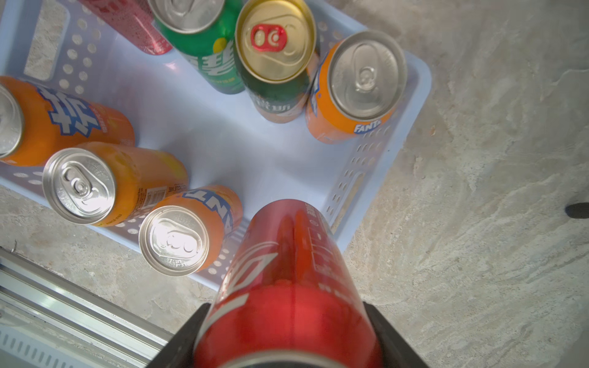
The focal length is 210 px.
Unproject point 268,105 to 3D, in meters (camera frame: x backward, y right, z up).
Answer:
(-0.175, -0.014, 0.071)

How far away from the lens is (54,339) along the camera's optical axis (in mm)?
302

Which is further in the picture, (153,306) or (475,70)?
(153,306)

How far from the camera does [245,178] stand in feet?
0.88

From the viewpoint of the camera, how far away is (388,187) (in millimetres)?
269

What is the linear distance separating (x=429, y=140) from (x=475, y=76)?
8.5cm

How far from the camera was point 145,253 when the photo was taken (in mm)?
162

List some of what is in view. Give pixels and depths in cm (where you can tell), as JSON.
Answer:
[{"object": "bright green can", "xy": [207, 42], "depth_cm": 14.8}, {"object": "glossy red cola can", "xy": [287, 270]}, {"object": "darker green gold-topped can", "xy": [275, 40], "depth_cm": 14.1}]

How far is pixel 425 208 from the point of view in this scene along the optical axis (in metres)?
0.27

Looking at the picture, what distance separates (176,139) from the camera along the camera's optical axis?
26.2 centimetres

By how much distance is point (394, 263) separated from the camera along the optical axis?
28.4 cm

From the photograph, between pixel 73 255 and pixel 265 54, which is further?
pixel 73 255

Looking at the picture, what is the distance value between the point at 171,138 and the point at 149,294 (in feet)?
0.69

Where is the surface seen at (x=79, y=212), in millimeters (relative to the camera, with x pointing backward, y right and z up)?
(-160, -159, -12)

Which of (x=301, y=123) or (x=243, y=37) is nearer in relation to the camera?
(x=243, y=37)

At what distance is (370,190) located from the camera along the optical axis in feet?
0.62

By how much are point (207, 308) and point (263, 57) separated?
0.14 metres
